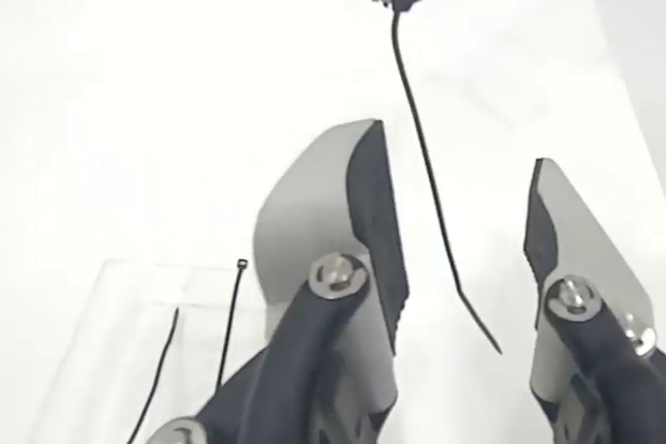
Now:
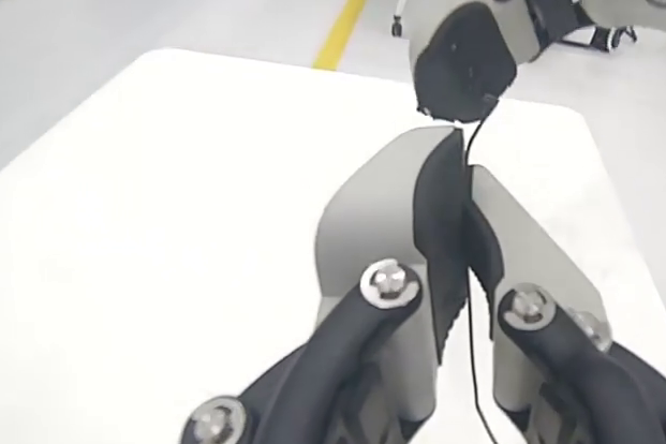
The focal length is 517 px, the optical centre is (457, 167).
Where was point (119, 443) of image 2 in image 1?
[44, 299]
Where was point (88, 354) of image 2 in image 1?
[2, 213]
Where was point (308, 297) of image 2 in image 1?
[242, 138]
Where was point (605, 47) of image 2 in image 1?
out of view
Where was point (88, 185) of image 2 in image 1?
out of view
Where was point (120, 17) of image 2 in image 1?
out of view
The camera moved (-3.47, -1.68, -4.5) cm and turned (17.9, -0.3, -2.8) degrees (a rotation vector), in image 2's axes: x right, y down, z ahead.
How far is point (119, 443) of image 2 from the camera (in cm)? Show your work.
Match in image 1: (44, 299)
Lens distortion: too large to triangulate
Estimated depth ≈ 27.8 cm
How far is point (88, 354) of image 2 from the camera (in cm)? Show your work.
Match in image 1: (2, 213)
Lens distortion: too large to triangulate
Estimated depth ≈ 31.6 cm
